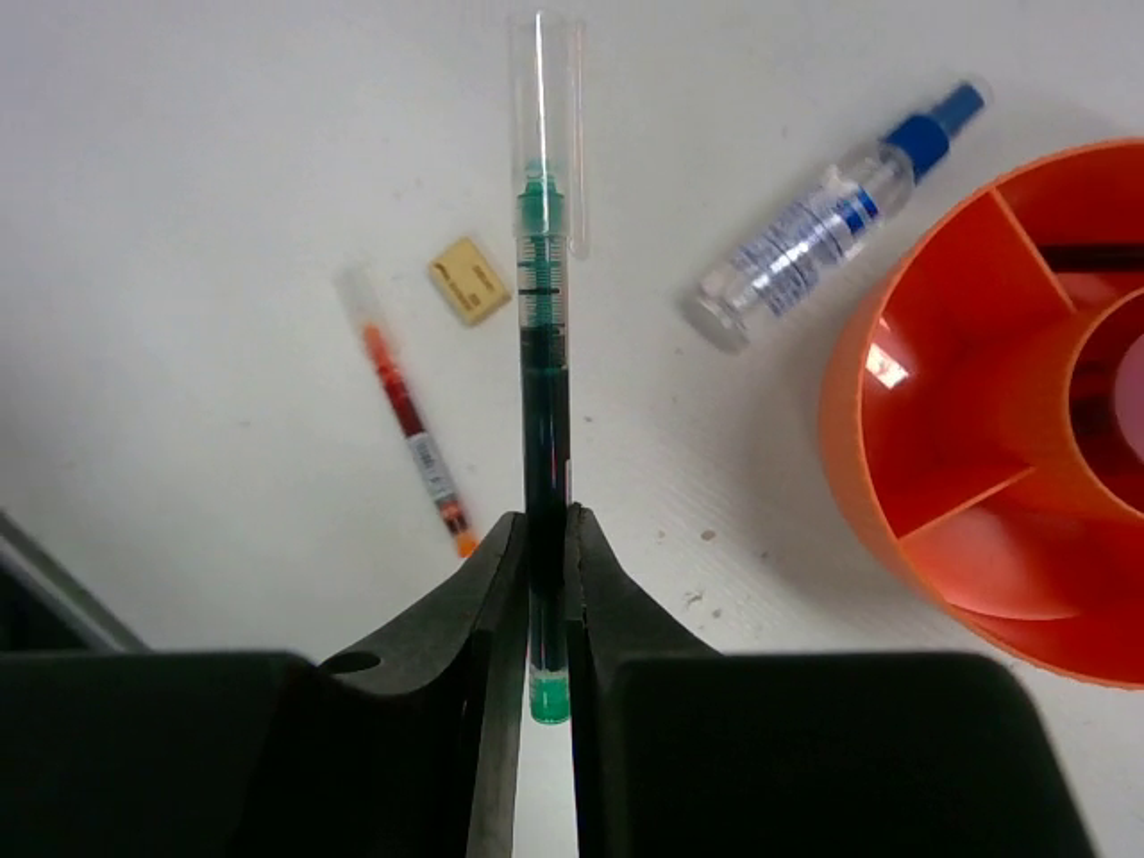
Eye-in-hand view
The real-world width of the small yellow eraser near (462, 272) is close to 2.4 centimeters.
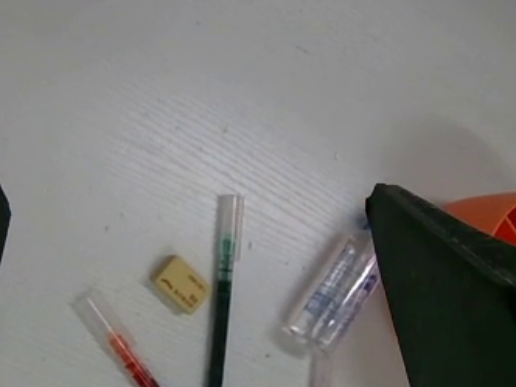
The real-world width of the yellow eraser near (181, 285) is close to 3.2 centimeters.
